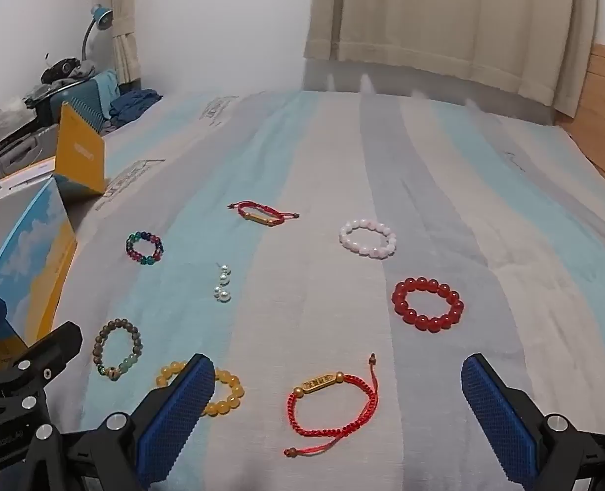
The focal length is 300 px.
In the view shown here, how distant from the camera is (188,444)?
186 millimetres

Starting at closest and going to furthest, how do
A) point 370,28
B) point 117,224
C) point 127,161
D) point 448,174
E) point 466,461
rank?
1. point 466,461
2. point 117,224
3. point 448,174
4. point 127,161
5. point 370,28

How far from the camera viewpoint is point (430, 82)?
1122 mm

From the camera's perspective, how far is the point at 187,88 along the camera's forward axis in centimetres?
123.2

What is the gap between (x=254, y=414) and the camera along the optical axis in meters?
0.21

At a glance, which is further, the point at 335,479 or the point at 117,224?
the point at 117,224

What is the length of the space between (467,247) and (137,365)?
0.42 meters

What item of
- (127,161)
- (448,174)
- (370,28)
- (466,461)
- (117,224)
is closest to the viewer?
(466,461)

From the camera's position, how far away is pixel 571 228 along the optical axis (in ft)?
1.39

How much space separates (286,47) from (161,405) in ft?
4.49

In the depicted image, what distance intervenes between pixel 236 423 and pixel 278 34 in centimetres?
135.7

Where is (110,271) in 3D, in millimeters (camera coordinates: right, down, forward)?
(-253, 27, 340)

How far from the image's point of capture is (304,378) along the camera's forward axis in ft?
0.77

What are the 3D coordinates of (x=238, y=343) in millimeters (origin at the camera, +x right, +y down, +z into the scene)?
(-60, 88, 264)

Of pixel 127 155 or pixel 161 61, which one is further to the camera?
pixel 161 61

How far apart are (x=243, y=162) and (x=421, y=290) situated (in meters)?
0.46

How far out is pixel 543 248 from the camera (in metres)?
0.37

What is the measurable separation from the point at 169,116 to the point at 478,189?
3.552 feet

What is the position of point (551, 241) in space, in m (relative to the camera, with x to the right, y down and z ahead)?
(0.418, -0.018, 0.389)

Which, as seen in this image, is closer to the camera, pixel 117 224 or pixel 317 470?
pixel 317 470

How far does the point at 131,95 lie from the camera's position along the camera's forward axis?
1.11 metres

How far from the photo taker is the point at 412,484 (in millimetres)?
157

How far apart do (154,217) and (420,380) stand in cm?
42.8
